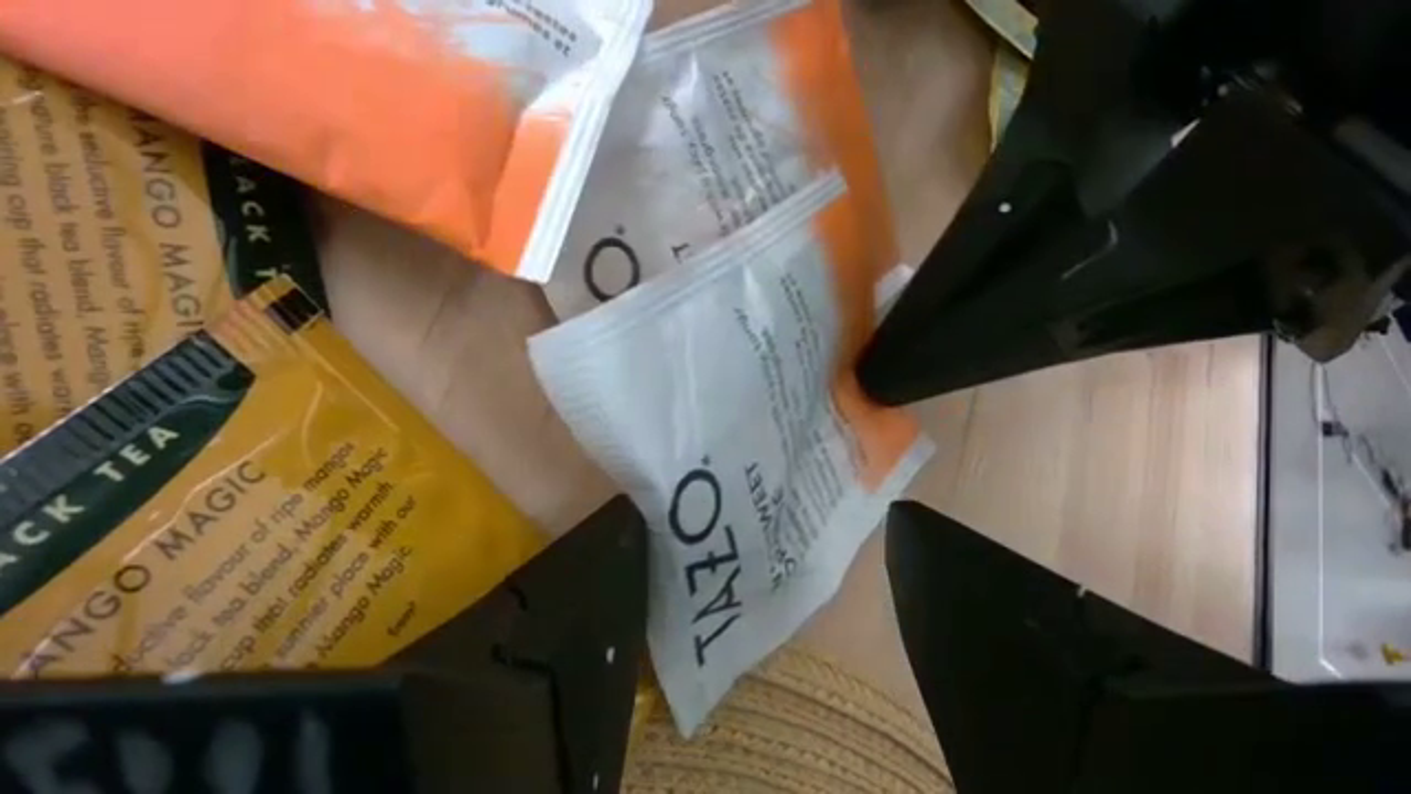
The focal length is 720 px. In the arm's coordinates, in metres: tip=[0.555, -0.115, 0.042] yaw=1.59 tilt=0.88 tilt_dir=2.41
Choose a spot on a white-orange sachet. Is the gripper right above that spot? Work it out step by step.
White-orange sachet: at (739, 473)
Where the gripper would land: (747, 531)
Error right in the image ≈ -0.004 m
Error up in the image ≈ 0.009 m
Image right, in the arm's axes = (cos(yaw), sin(yaw)) = (cos(1.59), sin(1.59)) = (-0.019, 1.000)
Image up, in the arm's axes = (-sin(yaw), cos(yaw)) = (-1.000, -0.019)
Move = error right × image right + error up × image up = -0.004 × (-0.019, 1.000) + 0.009 × (-1.000, -0.019) = (-0.009, -0.004) m
Target = tip + move = (0.555, -0.115) + (-0.009, -0.004) = (0.546, -0.119) m
Distance to move = √((-0.009)² + (-0.004)²) = 0.010 m
Lined up (within 0.02 m)? 0.010 < 0.02, so yes
